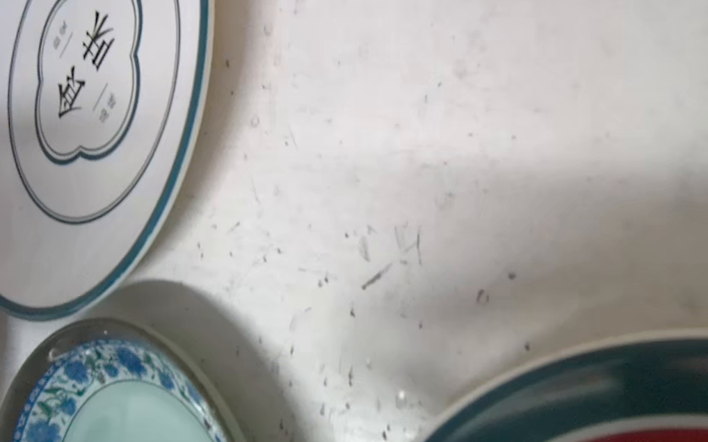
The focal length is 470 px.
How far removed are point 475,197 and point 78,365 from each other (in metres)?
0.161

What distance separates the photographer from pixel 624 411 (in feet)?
0.284

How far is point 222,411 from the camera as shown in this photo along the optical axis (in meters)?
0.141

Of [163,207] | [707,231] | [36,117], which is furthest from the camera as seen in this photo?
[36,117]

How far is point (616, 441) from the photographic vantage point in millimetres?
89

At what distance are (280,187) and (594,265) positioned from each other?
0.316 feet

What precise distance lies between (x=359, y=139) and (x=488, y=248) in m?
0.049

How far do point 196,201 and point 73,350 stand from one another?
0.226 ft

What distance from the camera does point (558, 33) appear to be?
10.9 centimetres

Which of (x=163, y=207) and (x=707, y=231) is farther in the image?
(x=163, y=207)

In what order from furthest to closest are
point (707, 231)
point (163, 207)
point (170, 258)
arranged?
point (170, 258) > point (163, 207) > point (707, 231)

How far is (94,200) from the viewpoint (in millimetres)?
201

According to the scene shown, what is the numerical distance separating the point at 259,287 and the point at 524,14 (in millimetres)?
109

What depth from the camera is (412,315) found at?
0.127 meters

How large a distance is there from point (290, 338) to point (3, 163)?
17.5 cm

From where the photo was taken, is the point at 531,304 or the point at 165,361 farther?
the point at 165,361

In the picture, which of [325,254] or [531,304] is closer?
[531,304]

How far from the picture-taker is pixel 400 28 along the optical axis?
0.134m

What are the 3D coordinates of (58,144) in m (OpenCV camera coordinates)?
(-0.122, -0.030, 0.217)

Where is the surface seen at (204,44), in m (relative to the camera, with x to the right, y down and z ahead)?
(-0.043, -0.049, 0.148)

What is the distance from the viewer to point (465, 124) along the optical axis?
0.122m

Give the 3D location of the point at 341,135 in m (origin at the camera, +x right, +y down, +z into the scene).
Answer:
(-0.002, -0.024, 0.143)

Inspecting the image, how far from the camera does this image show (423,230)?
126 mm
